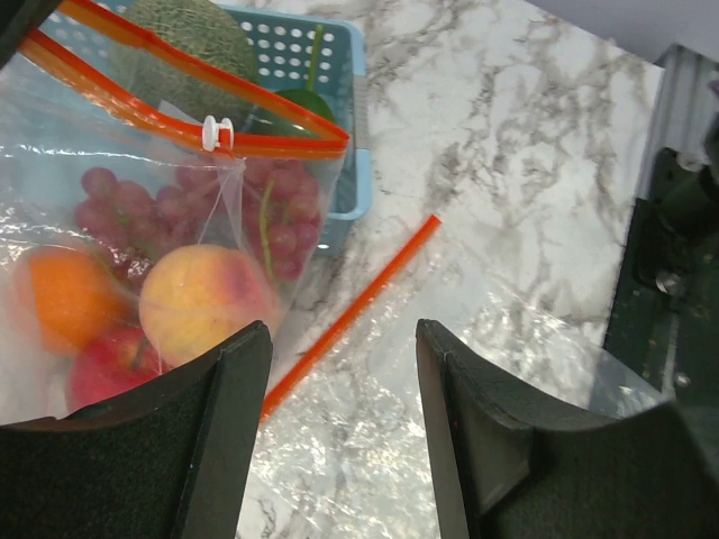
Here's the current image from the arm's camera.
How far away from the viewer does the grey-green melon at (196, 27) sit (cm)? 31.6 centimetres.
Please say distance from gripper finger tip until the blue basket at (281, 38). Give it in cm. 35.7 centimetres.
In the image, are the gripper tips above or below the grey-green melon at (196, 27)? Below.
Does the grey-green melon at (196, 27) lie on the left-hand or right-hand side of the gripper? Left.
